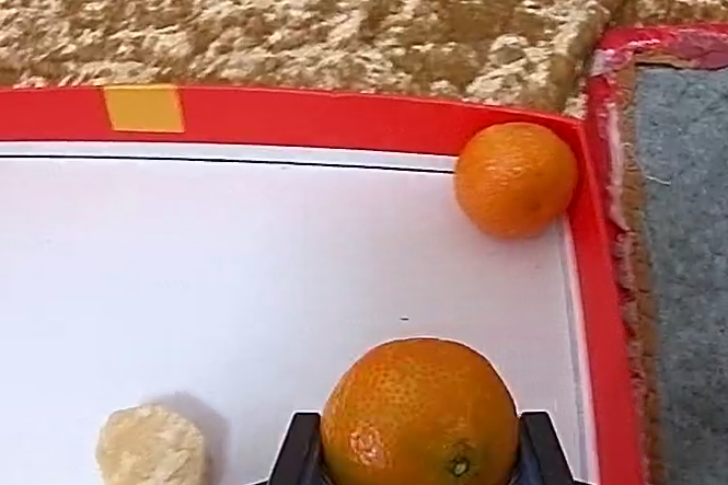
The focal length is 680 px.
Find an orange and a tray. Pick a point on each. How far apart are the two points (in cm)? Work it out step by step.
Orange: pixel (420, 436), depth ≈ 10.0 cm
Tray: pixel (191, 111), depth ≈ 19.7 cm
Gap in the image plane ≈ 10.1 cm
Depth gap = 19.7 - 10.0 = 9.7 cm
Distance = √(gap in the image plane² + depth gap²) = √(10.1² + 9.7²) = 14.0 cm
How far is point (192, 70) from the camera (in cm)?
22.6
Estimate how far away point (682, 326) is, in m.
0.189
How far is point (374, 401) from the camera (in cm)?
10.3
